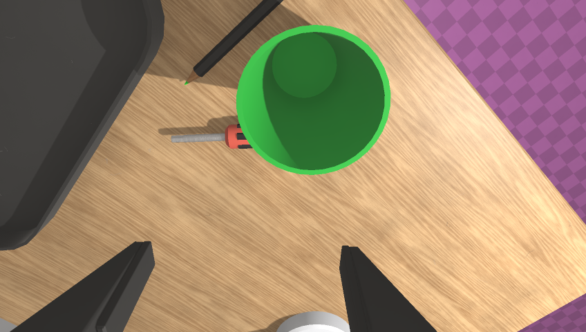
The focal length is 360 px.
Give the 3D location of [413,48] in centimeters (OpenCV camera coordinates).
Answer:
(9.0, -8.8, 26.9)

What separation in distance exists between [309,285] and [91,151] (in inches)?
9.57

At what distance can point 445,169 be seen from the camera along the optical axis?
0.32 meters

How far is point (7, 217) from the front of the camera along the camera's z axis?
12.93 inches

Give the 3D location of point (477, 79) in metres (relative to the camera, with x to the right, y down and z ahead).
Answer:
(0.631, -0.295, 1.230)

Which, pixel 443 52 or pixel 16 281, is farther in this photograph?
pixel 16 281

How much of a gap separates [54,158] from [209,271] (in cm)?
17.4

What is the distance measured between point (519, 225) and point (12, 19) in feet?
1.49

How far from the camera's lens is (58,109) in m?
0.28

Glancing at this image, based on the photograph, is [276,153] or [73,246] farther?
[73,246]

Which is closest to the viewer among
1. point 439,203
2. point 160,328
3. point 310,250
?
point 439,203

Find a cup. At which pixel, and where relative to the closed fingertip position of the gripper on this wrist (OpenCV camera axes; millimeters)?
[313, 99], offset (29, -76, 172)

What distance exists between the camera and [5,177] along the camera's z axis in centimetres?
31.0

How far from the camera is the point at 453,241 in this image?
0.35 meters

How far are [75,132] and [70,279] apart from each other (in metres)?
0.17

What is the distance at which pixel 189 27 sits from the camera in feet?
0.85

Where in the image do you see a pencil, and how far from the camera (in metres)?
(233, 39), 0.256 metres

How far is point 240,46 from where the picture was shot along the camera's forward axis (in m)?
0.27

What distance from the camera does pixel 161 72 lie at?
0.27 metres
